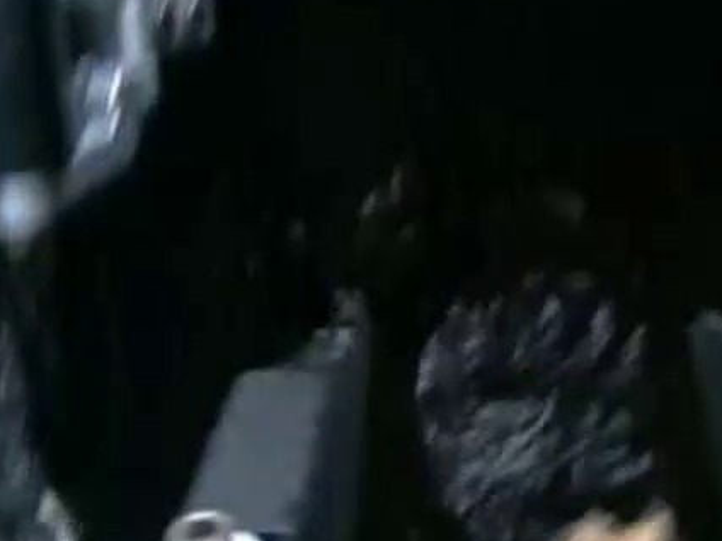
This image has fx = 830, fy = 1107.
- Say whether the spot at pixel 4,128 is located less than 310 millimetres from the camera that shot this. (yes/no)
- yes
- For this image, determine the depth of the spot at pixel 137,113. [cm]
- 20 centimetres
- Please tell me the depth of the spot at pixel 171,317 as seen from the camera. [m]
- 0.24 metres
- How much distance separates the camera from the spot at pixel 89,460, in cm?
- 22 centimetres
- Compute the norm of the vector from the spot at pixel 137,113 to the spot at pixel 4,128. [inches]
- 1 inch
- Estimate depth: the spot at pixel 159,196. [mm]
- 236 millimetres
